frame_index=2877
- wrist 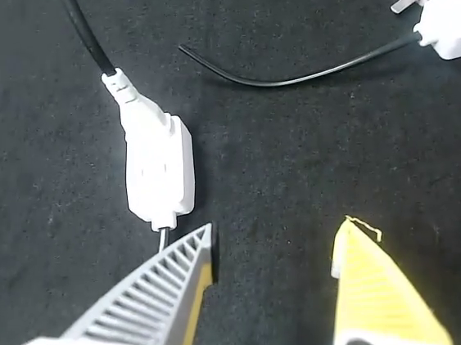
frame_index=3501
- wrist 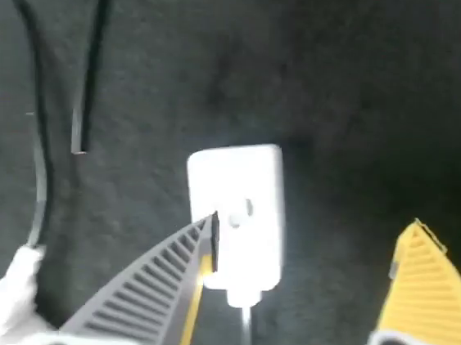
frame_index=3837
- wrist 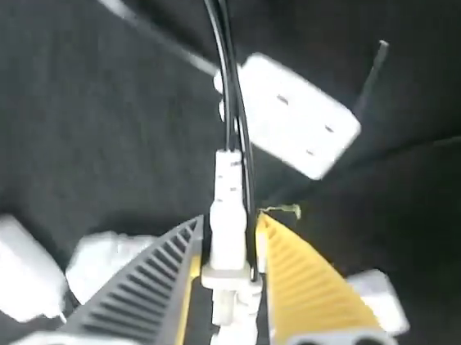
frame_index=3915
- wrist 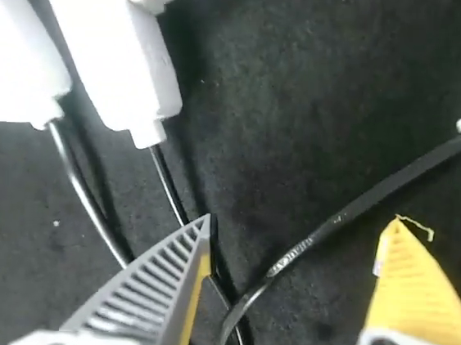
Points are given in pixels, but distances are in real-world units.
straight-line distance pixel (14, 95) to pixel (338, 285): 0.13 m
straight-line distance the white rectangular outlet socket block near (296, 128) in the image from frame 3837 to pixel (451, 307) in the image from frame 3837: 0.16 m
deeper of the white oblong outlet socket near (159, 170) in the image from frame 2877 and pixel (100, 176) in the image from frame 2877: Pixel (100, 176) in the image from frame 2877
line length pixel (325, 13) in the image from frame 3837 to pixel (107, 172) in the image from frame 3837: 0.12 m
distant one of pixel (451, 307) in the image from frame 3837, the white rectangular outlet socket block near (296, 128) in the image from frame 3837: Pixel (451, 307) in the image from frame 3837
